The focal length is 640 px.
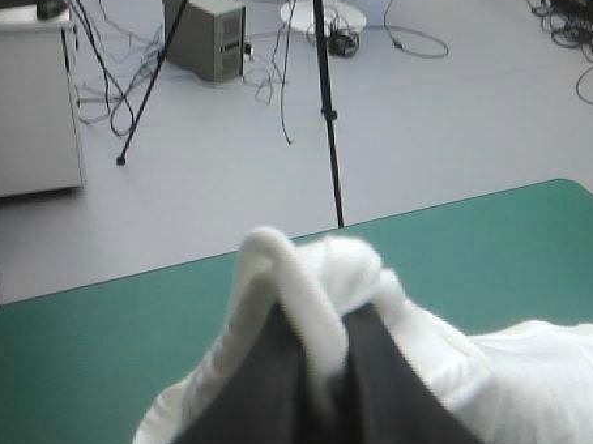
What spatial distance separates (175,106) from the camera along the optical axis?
2537 mm

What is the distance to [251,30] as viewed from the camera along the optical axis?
10.265 feet

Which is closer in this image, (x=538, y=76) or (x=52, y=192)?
(x=52, y=192)

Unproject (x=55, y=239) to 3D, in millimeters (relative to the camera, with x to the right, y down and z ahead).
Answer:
(-700, 49, 1930)

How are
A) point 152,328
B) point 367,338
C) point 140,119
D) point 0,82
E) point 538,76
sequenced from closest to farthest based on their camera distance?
point 367,338 < point 152,328 < point 0,82 < point 140,119 < point 538,76

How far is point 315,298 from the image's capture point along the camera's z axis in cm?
10.6

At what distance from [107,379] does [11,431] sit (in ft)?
0.317

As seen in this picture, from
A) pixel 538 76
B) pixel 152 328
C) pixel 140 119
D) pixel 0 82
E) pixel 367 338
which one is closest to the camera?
pixel 367 338

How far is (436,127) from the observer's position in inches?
102.25

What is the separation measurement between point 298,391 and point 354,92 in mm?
2753

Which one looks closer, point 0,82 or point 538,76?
point 0,82

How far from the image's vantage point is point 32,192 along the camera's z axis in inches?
80.90

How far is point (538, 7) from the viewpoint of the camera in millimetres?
3742

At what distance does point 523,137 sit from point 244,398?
270.3 cm

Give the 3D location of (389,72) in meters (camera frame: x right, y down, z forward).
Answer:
(0.432, -0.694, 2.936)

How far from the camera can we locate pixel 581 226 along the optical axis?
94.6cm

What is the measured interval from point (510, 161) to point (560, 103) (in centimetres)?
61.3

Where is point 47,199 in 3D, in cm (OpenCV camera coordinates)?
(-77.4, -7.4, 206.0)

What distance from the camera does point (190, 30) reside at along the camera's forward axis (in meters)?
2.606

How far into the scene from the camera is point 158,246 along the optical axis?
6.375 feet

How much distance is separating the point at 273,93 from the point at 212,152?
503 millimetres

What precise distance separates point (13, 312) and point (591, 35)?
11.487 ft

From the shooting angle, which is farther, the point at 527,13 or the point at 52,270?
the point at 527,13
